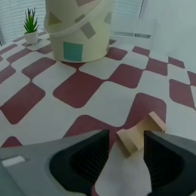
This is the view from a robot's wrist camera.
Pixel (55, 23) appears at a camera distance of 185 mm.
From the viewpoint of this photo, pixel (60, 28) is 188 mm away.
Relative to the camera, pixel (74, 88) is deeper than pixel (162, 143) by 134 mm.
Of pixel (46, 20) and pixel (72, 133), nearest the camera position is pixel (72, 133).
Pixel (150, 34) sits 529 mm from the camera.
